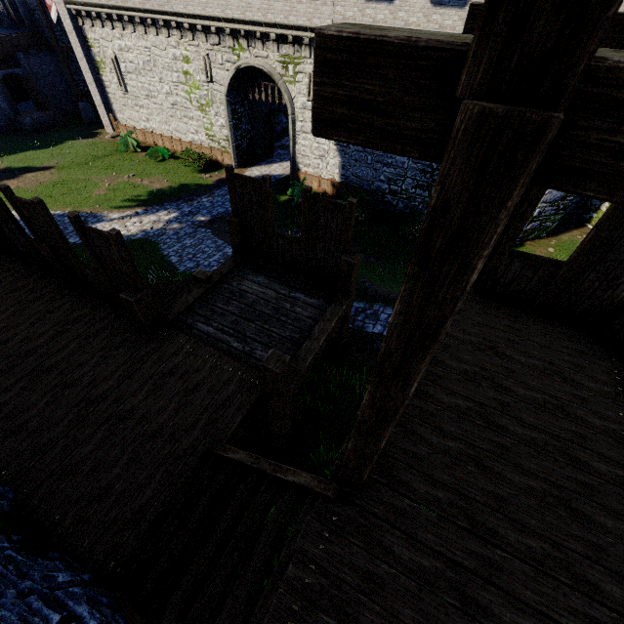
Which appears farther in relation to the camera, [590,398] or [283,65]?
[283,65]

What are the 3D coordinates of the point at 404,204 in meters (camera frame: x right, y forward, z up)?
(5.79, 19.52, 6.70)

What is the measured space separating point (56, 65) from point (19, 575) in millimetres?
40506

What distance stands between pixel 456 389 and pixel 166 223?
18439 mm

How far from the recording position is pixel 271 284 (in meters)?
7.53

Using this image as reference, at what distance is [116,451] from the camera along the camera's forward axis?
4.71 metres

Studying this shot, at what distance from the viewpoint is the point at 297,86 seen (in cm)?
1801

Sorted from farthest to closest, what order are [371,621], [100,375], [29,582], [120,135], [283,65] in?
[120,135] > [283,65] > [100,375] > [29,582] > [371,621]

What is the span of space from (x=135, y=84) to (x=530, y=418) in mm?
30961

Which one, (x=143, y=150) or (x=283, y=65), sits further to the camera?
(x=143, y=150)

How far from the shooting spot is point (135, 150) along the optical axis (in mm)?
25046

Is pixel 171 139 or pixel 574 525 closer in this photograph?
pixel 574 525

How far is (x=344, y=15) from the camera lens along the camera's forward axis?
47.9 feet

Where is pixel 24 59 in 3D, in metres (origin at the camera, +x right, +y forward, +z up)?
(-23.91, 26.09, 21.04)

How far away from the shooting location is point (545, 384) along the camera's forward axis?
14.7 ft

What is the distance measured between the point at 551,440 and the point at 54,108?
1662 inches

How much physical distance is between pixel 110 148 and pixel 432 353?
3170cm

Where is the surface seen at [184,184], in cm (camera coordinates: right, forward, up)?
(-887, 2167, 884)

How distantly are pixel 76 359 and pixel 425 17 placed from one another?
59.0ft

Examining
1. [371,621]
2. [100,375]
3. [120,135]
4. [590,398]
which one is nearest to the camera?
[371,621]

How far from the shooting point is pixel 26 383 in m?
5.42

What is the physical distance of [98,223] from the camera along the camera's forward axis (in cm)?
1798

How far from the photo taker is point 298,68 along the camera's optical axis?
17406 millimetres
